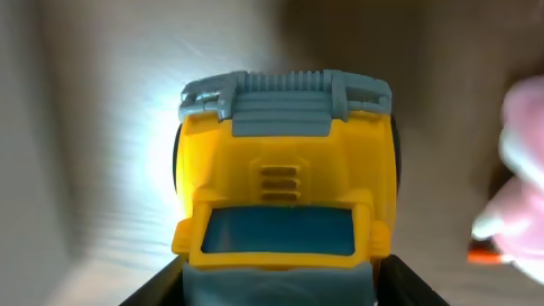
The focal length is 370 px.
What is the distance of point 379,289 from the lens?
0.090 metres

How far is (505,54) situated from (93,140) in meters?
0.205

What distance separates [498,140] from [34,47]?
22.9 centimetres

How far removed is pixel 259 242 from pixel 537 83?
14.7 cm

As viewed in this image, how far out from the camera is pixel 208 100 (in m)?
0.088

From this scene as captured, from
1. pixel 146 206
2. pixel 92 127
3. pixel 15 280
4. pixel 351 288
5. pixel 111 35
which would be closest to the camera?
pixel 351 288

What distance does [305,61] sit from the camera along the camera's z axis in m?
0.167

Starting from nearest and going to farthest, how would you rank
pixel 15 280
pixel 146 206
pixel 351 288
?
pixel 351 288
pixel 146 206
pixel 15 280

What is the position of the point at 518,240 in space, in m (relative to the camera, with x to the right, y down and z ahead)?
(0.115, 0.041, 0.164)

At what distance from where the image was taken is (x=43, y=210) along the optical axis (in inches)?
8.53

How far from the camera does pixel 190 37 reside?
16.6 centimetres

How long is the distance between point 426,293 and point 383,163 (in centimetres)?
2.9

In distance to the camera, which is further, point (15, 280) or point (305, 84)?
point (15, 280)

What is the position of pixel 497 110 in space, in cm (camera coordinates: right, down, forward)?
(10.9, -2.1, 17.1)

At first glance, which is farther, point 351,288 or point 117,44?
point 117,44

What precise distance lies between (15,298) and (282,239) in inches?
10.56

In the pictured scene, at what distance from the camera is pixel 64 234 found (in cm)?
22.5

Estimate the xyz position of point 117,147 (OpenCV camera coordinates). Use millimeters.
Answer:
(-82, -3, 195)

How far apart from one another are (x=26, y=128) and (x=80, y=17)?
6.9cm

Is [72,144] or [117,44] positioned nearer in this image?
[117,44]

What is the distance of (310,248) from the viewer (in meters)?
0.073

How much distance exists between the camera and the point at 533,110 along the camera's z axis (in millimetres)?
140

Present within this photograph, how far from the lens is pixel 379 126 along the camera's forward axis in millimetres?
85
